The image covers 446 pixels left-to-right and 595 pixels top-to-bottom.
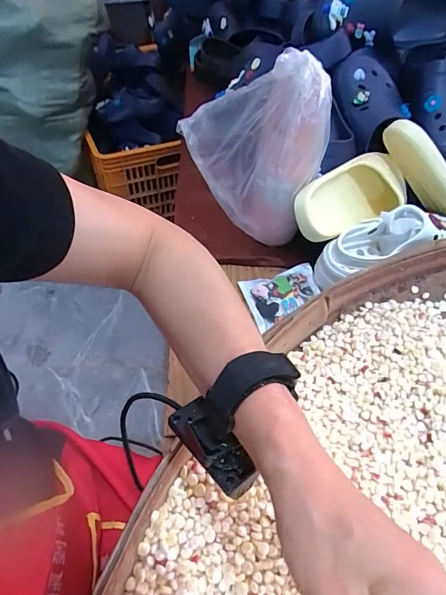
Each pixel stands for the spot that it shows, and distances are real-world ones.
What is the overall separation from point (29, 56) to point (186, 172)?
1.562 ft

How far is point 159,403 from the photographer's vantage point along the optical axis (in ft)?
3.611

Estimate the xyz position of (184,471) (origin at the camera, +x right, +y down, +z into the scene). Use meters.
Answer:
(-0.036, 0.165, 0.357)

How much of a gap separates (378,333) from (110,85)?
4.994 ft

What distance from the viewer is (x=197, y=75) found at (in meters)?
0.963

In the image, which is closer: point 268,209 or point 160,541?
point 160,541

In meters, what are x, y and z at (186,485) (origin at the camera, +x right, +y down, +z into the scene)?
(-0.034, 0.176, 0.352)

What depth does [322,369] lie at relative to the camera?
1.437 ft

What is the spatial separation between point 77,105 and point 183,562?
3.662 ft

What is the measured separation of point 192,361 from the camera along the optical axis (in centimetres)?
26.0

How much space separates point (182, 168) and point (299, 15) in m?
0.502

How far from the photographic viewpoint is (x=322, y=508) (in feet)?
0.568

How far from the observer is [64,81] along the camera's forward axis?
1.035m

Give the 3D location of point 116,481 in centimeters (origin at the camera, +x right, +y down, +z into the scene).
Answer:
(-12.4, 21.7, 44.5)

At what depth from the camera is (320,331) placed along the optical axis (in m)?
0.475

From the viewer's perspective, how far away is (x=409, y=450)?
39.2 centimetres

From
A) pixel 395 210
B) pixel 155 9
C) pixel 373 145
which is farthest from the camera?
pixel 155 9

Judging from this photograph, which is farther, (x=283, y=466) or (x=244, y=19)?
(x=244, y=19)

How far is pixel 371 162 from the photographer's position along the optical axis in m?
0.579

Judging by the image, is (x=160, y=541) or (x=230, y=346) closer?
(x=230, y=346)

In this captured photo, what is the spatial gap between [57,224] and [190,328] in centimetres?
10.3

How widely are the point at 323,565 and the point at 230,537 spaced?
205 mm

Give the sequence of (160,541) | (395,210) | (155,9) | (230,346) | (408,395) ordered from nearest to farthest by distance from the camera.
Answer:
(230,346)
(160,541)
(408,395)
(395,210)
(155,9)
